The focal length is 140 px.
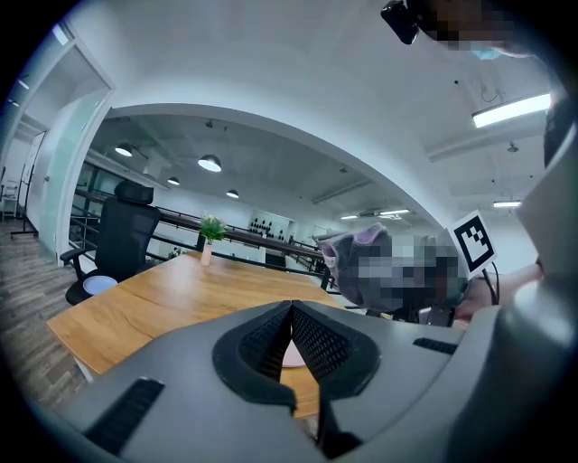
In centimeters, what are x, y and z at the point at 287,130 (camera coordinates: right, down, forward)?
(-0.7, -109.5, 126.1)

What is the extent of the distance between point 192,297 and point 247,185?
547.2cm

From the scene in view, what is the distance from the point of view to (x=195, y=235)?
5012 mm

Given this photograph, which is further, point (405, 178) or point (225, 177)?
point (225, 177)

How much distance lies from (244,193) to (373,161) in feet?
16.184

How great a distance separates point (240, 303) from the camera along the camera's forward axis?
0.489 metres

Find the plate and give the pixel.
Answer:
(295, 357)

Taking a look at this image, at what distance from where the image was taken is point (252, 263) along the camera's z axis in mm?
1169

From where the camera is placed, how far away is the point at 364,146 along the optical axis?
4.662 ft

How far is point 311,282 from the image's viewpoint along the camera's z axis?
1.047 meters

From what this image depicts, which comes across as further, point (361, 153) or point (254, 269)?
point (361, 153)

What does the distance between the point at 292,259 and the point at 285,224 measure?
178.9cm

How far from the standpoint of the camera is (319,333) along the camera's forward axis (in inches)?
2.84

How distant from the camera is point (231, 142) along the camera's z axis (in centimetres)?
309.5

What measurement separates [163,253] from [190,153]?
3.360 metres

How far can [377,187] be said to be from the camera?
11.633ft

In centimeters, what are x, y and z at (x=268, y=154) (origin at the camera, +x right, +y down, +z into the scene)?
(-54.2, -217.3, 344.2)

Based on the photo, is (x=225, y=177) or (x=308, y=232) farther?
(x=308, y=232)
